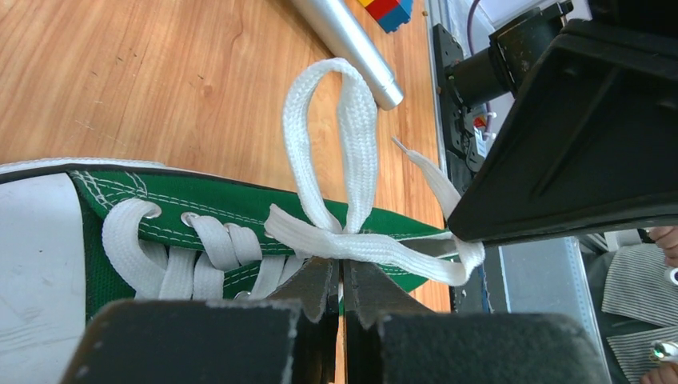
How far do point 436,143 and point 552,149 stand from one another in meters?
0.290

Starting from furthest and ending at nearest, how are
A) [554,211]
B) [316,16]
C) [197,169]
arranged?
1. [316,16]
2. [197,169]
3. [554,211]

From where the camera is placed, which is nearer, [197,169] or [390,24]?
[197,169]

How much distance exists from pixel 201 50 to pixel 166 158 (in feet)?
0.249

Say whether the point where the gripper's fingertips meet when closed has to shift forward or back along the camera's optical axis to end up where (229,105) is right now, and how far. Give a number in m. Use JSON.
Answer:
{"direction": "forward", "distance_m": 0.065}

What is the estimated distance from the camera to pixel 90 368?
0.030 metres

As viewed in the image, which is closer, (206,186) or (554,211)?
(554,211)

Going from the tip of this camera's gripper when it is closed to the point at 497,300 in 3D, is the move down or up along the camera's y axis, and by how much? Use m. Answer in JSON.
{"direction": "down", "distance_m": 0.105}

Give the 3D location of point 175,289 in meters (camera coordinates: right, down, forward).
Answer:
(-0.059, 0.033, 0.120)

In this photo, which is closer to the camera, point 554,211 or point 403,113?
point 554,211

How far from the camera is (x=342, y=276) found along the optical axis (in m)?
0.102

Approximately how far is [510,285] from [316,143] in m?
0.335

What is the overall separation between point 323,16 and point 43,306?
252 mm

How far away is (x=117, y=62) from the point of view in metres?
0.173

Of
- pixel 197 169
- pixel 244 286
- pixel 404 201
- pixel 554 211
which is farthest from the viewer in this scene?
pixel 404 201

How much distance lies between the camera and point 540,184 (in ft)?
0.395

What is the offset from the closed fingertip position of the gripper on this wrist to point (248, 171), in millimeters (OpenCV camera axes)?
(-58, -32, 63)

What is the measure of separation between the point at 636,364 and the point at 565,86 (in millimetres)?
947

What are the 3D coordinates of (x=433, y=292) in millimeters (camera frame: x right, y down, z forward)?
(82, 90, 322)

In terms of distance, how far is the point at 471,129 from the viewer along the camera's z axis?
460 millimetres

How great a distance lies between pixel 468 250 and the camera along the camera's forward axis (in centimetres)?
14.5

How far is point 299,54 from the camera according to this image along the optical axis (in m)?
0.273

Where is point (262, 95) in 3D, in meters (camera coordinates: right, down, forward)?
(-0.056, -0.068, 0.236)

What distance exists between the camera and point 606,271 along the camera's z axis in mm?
853

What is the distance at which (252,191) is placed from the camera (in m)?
0.171

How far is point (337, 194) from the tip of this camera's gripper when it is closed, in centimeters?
11.6

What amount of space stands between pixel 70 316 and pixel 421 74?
409 millimetres
